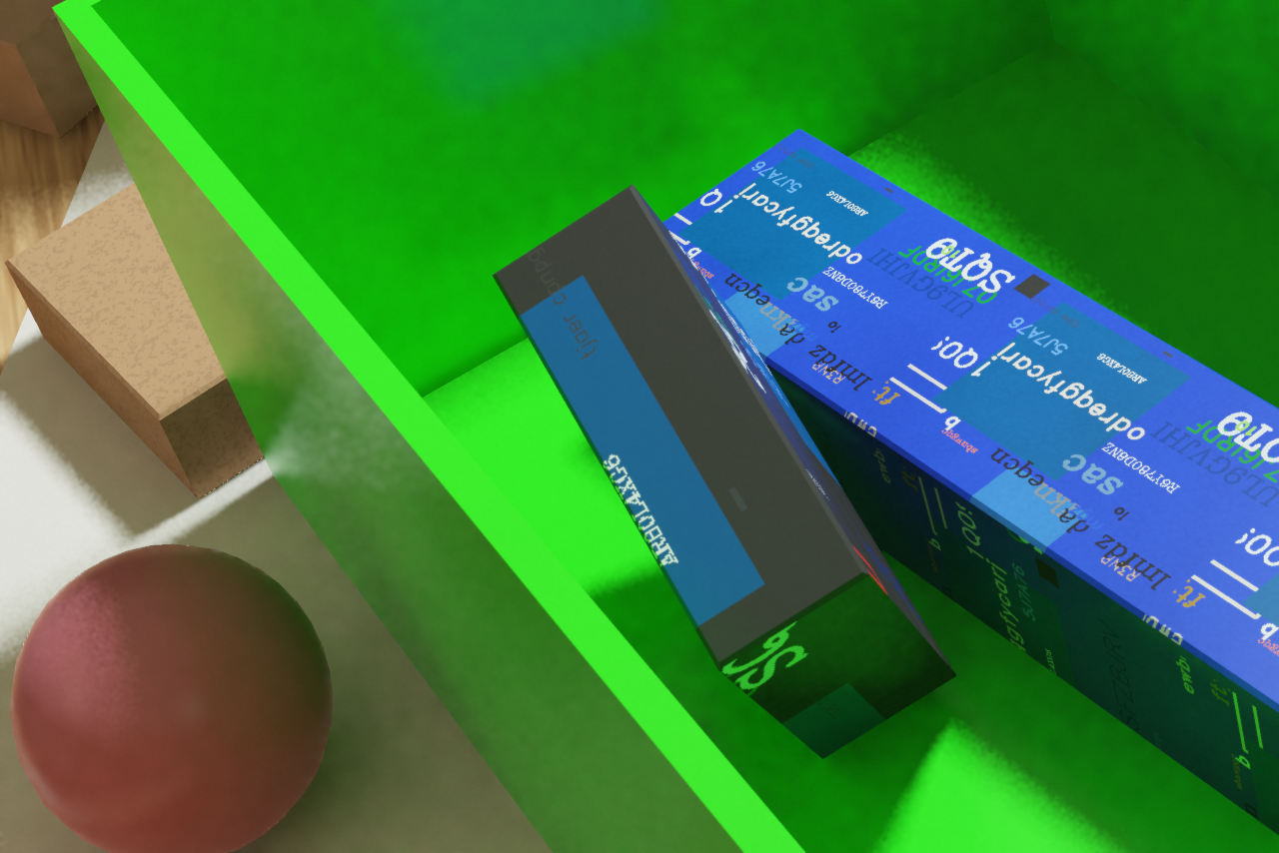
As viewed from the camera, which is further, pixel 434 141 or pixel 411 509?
pixel 434 141

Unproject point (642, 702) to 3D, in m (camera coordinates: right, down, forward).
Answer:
(0.000, 0.035, 0.372)

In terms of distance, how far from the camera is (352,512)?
1.712 ft

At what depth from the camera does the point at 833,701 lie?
1.606 ft

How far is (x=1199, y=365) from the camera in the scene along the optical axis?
1.666 ft

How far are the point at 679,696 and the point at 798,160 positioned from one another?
0.371ft

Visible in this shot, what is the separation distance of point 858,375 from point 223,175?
12.1 cm

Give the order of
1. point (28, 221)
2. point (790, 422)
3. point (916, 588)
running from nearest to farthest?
point (790, 422) < point (916, 588) < point (28, 221)

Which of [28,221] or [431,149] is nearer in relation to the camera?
[431,149]

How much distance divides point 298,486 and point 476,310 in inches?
2.21

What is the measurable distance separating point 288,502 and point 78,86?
0.168 metres

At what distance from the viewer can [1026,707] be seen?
0.510 m

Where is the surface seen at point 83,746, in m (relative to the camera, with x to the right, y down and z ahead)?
(-0.094, 0.054, 0.501)

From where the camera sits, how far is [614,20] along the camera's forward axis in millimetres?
585

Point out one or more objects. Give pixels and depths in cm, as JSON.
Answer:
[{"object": "box", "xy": [721, 477], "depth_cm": 45.9}]

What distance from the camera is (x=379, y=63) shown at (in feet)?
1.851

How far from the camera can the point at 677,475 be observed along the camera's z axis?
18.17 inches

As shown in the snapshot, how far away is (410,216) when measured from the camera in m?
0.586
